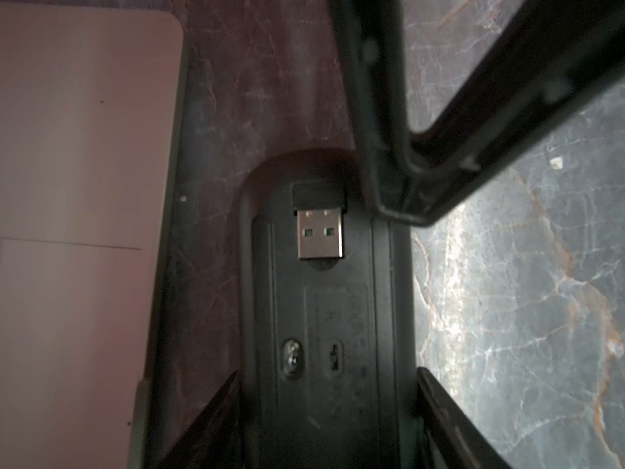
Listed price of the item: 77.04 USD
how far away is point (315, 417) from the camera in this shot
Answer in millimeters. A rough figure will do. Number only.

72

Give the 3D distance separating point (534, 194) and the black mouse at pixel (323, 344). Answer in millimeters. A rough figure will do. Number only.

97

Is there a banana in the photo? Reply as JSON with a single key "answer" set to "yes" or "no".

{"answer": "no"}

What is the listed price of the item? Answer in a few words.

77.04 USD

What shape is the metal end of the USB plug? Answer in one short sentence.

The metal end of the USB plug is rectangular.

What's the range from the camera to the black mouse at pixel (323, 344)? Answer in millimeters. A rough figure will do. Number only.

72

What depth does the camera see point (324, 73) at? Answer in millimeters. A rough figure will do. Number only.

107

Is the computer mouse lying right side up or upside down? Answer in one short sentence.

The mouse is upside down, with its underside showing.

